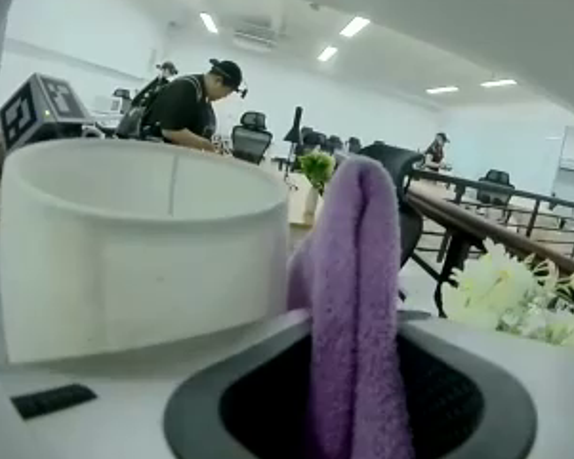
For the point at (102, 101) and the point at (567, 77), how much farther from the camera is the first? I need it in feet. Digits only.
=> 7.2
Estimate the camera's range to the point at (573, 107). I need it in feet. Digits only.
=> 6.6
Give me the depth of the point at (479, 31). I need it in feet. Digits only.
=> 5.6
